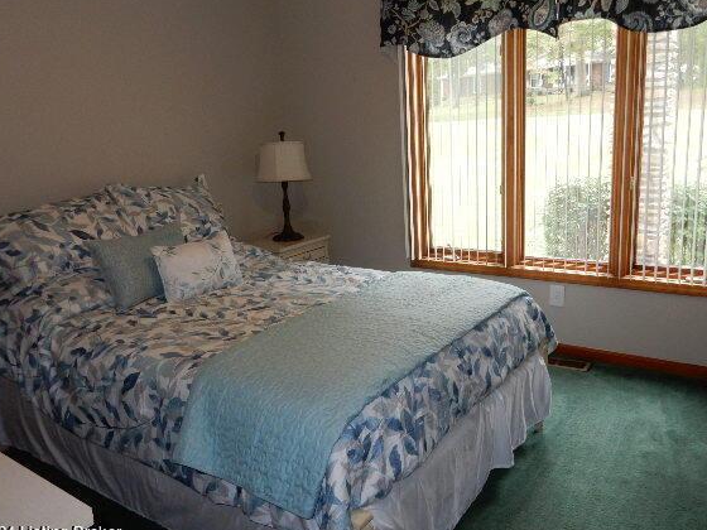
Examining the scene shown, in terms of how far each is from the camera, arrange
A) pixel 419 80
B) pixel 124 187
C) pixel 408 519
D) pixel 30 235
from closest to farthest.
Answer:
1. pixel 408 519
2. pixel 30 235
3. pixel 124 187
4. pixel 419 80

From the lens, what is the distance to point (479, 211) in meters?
3.74

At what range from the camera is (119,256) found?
8.63 feet

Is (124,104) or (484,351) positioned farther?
(124,104)

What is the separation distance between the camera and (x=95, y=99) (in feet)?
10.4

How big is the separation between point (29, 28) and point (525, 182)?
2738 millimetres

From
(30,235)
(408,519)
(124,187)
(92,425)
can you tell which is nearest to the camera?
(408,519)

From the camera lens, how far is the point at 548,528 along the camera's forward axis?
2.14 metres

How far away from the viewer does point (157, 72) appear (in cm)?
346

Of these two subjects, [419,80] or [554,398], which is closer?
[554,398]

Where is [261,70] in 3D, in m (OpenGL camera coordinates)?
(-0.64, 1.36, -4.18)

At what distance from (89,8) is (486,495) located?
9.88 feet

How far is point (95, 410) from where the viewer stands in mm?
2170

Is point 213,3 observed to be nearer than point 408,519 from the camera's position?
No

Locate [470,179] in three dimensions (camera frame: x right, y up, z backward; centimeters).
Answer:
(73, 53, -372)

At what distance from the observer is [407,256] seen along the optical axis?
407 cm

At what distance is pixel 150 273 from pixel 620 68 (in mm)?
2556

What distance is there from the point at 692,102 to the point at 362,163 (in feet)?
6.50

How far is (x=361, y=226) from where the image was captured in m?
4.21

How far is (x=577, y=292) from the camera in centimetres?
350

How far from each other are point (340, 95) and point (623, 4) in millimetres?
1830

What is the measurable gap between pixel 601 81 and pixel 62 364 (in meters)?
2.92

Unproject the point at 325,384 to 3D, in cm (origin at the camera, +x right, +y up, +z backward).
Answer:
(-8, -35, -176)
